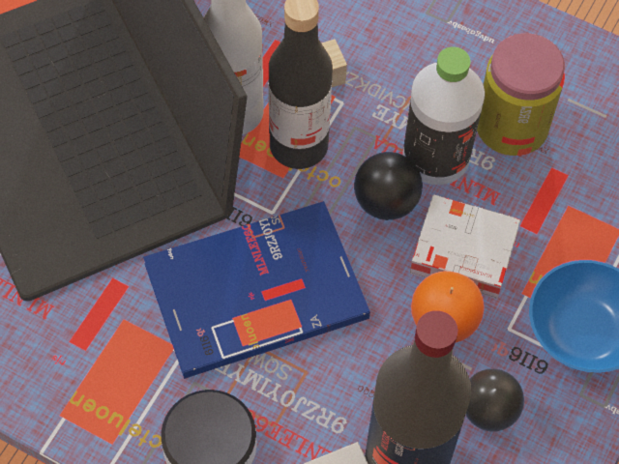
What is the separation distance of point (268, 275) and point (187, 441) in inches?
7.38

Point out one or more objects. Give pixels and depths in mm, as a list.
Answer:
- jar [520, 94]: 1384 mm
- box [465, 244]: 1403 mm

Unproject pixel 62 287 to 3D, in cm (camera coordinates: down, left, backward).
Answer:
(5.3, 23.6, -140.4)

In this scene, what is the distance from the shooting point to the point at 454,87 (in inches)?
52.94

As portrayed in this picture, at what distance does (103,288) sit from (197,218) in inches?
4.48

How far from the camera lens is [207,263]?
1404 millimetres

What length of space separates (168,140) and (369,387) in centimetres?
32.5

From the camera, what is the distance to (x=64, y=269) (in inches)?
55.21

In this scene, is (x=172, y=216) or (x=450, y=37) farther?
(x=450, y=37)

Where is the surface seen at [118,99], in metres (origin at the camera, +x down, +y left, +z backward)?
(-0.135, 0.194, -1.492)

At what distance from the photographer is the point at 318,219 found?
56.22 inches

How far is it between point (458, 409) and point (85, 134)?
0.527 metres

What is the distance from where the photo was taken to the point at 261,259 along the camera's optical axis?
140.7 cm

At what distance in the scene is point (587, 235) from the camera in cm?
144.3

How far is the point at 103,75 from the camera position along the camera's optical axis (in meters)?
1.505

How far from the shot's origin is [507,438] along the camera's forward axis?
134.4 cm

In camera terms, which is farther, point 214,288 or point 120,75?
point 120,75
